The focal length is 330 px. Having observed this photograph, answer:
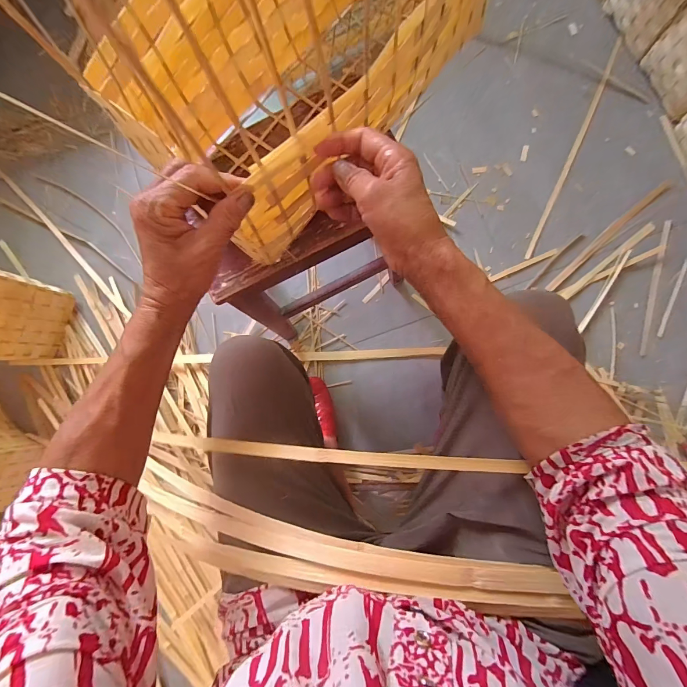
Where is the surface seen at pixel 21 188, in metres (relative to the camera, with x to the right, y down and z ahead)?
(-0.910, -0.438, 0.930)

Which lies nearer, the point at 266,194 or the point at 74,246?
the point at 266,194

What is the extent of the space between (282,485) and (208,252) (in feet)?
0.814

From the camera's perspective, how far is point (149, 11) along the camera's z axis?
329 mm

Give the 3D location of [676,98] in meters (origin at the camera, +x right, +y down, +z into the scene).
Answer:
(0.803, -0.591, 0.794)

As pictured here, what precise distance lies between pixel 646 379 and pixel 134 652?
97.7 cm

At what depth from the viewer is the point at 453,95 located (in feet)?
2.787

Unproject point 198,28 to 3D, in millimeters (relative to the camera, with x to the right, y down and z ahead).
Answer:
(-164, -357, 372)

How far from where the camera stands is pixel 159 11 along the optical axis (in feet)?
1.108

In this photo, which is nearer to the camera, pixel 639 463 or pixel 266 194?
pixel 639 463

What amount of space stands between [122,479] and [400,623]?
0.246m

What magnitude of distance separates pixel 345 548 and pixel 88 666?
186 mm

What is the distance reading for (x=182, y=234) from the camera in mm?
266

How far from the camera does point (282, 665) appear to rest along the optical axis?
211 mm

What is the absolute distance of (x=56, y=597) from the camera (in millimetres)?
206

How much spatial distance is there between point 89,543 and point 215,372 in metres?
0.187

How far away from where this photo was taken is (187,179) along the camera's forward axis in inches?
10.01

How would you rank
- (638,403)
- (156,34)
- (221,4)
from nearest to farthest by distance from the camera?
(156,34) → (221,4) → (638,403)

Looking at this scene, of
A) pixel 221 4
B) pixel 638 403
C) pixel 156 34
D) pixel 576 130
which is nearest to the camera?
pixel 156 34

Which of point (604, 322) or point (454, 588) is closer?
point (454, 588)

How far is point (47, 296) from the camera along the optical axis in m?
0.804

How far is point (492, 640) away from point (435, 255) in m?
0.303

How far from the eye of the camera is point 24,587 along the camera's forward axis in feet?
0.678
